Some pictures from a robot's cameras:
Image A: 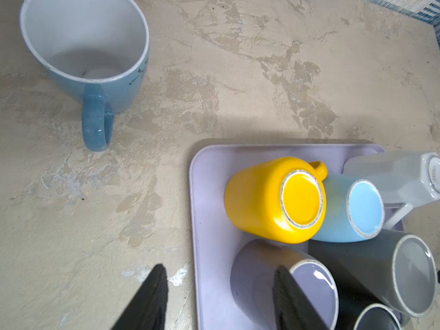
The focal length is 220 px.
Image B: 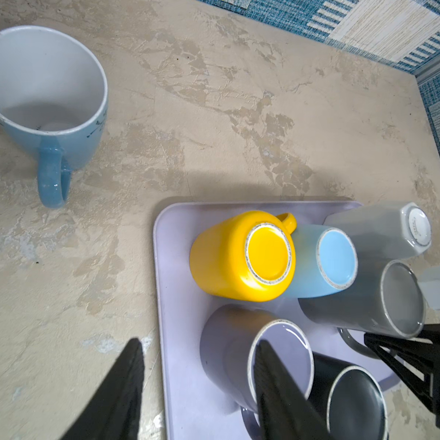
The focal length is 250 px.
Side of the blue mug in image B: left.
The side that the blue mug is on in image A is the right.
